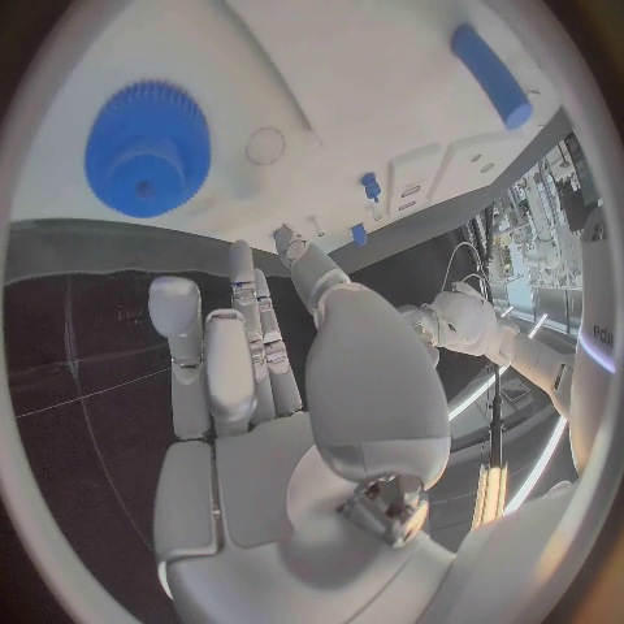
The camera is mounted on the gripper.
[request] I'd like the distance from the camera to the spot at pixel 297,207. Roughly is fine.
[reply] Estimated at 0.15 metres.
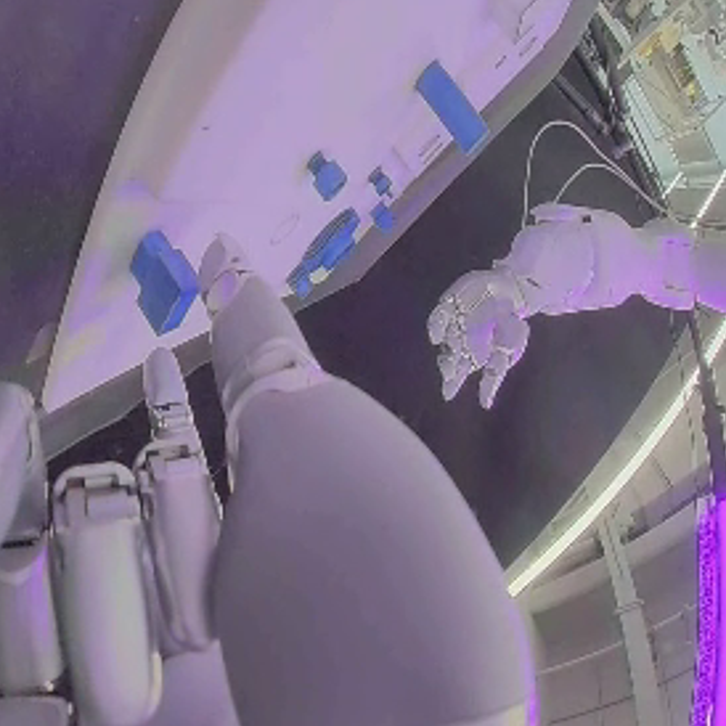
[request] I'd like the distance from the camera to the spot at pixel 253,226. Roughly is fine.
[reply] Estimated at 0.18 metres.
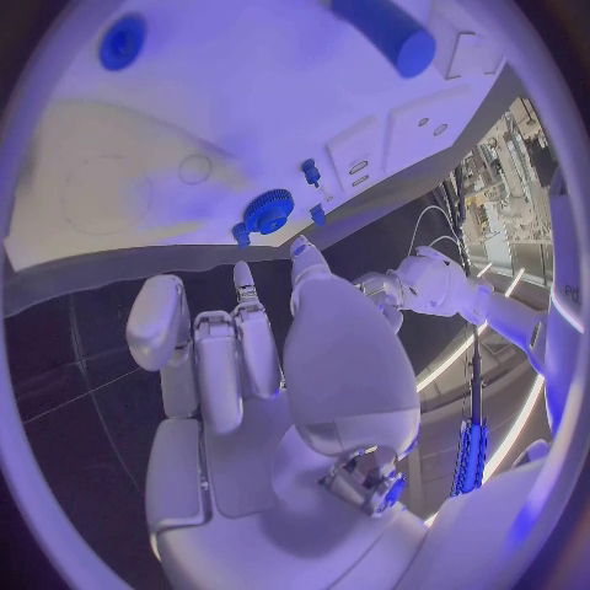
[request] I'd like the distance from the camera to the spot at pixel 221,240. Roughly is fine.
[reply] Estimated at 0.21 metres.
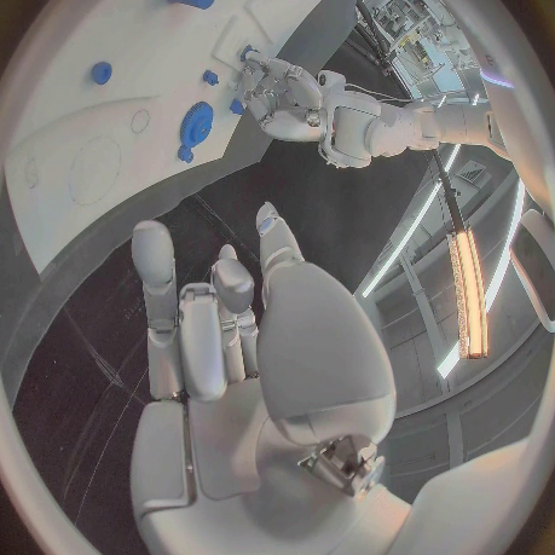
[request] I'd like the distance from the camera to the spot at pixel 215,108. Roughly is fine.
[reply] Estimated at 0.20 metres.
